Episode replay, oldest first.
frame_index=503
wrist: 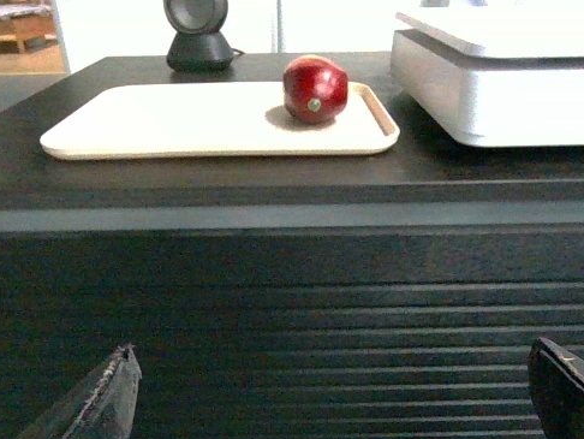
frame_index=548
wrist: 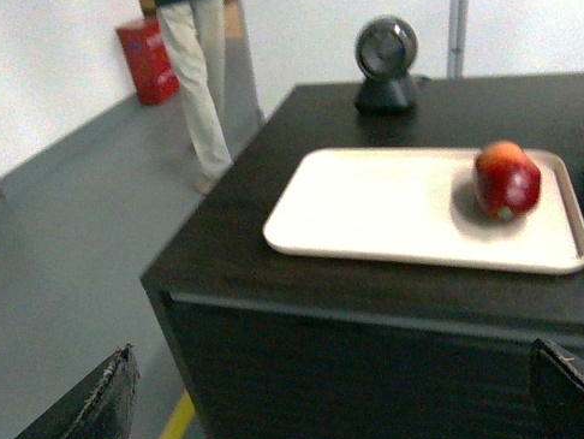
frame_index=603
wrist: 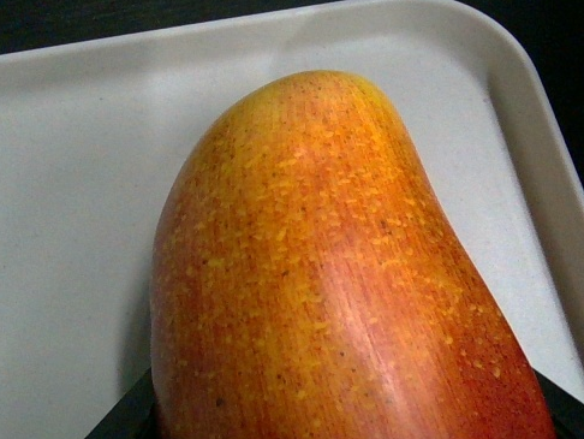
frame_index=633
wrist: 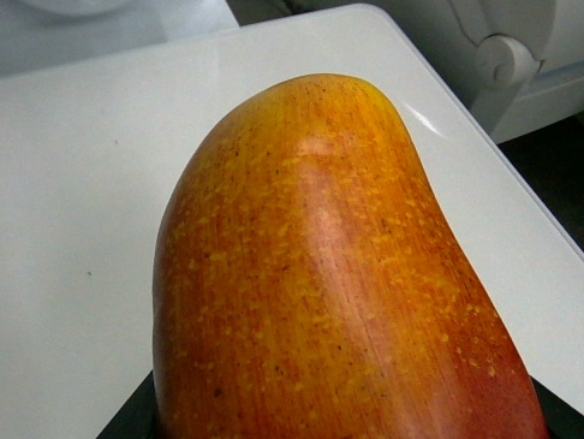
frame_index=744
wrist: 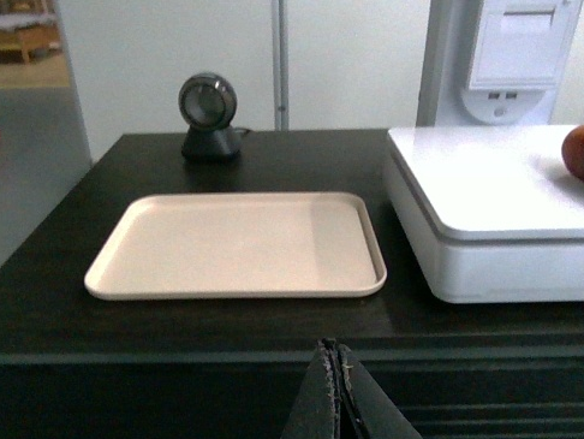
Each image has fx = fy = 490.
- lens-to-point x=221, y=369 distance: 43 cm
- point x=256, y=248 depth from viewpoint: 54 cm
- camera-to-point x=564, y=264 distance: 40 cm
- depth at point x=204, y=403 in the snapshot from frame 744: 44 cm
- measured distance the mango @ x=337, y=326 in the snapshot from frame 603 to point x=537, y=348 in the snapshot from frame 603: 7 cm
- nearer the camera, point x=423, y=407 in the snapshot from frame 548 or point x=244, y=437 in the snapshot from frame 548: point x=423, y=407 in the snapshot from frame 548
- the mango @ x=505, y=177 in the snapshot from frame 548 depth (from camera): 45 cm
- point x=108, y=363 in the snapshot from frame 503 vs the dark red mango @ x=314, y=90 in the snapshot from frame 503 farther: the dark red mango @ x=314, y=90 in the snapshot from frame 503
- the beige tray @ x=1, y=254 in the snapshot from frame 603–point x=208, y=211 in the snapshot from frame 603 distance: 8 cm
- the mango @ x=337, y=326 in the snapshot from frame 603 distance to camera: 6 cm
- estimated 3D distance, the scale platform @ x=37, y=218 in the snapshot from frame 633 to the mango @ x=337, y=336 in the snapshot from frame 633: 20 cm
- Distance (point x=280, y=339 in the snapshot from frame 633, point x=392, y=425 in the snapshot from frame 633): 2 cm
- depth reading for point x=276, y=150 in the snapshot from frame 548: 70 cm
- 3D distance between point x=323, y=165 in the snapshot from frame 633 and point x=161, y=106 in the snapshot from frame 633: 21 cm
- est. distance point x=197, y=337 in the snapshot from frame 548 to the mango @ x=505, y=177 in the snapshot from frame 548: 34 cm
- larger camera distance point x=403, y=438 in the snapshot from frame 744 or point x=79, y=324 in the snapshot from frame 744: point x=79, y=324 in the snapshot from frame 744
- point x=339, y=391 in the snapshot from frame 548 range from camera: 48 cm
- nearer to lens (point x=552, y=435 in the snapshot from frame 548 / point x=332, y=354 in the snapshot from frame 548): point x=552, y=435 in the snapshot from frame 548
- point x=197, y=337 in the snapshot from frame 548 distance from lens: 51 cm
